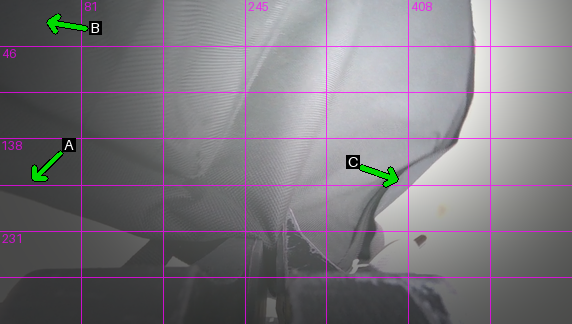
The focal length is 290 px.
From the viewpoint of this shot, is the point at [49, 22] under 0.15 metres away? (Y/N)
Y
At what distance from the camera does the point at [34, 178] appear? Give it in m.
Approximately 0.095 metres
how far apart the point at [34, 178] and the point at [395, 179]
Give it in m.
Approximately 0.222 metres
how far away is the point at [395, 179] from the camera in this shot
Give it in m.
Approximately 0.237 metres
